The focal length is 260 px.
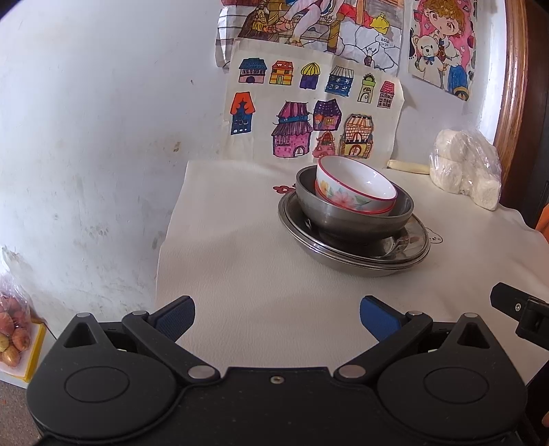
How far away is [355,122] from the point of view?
1.591ft

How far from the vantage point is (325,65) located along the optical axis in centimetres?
40.0

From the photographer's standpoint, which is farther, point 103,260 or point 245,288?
point 103,260

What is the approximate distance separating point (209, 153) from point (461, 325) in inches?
18.49

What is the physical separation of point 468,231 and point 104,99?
2.240 ft

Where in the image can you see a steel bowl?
[347,215]

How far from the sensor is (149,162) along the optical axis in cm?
43.4

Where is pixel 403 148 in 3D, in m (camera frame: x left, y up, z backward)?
(-0.304, 0.213, -0.543)

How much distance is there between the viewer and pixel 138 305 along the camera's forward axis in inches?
24.48

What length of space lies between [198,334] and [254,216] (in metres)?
0.172

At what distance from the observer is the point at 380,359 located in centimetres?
6.4

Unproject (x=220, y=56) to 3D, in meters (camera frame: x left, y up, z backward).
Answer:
(0.098, 0.312, -0.358)

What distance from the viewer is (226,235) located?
262mm

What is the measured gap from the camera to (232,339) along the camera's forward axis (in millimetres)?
163

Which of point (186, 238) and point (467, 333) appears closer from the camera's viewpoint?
point (467, 333)

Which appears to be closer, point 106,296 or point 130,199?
point 130,199

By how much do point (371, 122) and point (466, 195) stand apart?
0.968 feet

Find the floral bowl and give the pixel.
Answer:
[355,187]

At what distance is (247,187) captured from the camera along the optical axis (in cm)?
37.5
